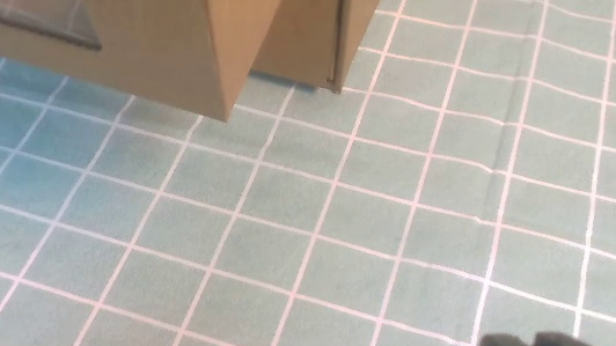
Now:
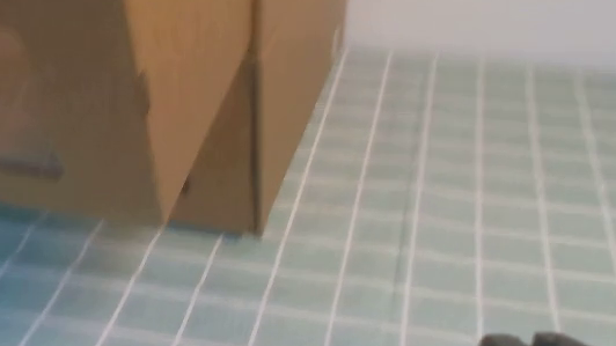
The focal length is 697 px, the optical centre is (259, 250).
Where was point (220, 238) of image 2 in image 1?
[293, 88]
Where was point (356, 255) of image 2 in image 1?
[451, 123]
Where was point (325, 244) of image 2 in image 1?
[417, 107]
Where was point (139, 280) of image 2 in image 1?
[198, 134]
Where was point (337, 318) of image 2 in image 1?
[421, 205]
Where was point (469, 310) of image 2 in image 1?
[579, 208]
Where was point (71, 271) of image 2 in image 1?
[121, 115]
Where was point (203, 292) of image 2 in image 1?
[269, 156]
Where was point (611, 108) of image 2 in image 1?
out of view
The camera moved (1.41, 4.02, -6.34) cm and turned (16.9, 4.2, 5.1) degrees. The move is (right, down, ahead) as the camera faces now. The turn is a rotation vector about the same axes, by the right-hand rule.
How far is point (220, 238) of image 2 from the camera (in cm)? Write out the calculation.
In image 1: (293, 88)
Lens distortion: small
Without the rotation = (293, 88) rotated by (-16.9, -4.2, -5.1) degrees = (236, 296)
Shift in y = 296 - 238 = 58 px
Pixels from centre = 296 - 250 = 46 px
Depth = (focal length * move down - pixels from centre * move ahead) / shift = (697 * 4.02 - 46 * (-6.34)) / 58 = (2801.94 - (-291.64)) / 58 = 3093.58 / 58 = 53.3 cm
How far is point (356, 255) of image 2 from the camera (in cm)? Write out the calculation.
In image 1: (451, 123)
Lens distortion: small
Without the rotation = (451, 123) rotated by (-16.9, -4.2, -5.1) degrees = (392, 317)
Shift in y = 317 - 255 = 62 px
Pixels from centre = 317 - 250 = 67 px
Depth = (focal length * move down - pixels from centre * move ahead) / shift = (697 * 4.02 - 67 * (-6.34)) / 62 = (2801.94 - (-424.78)) / 62 = 3226.72 / 62 = 52.0 cm
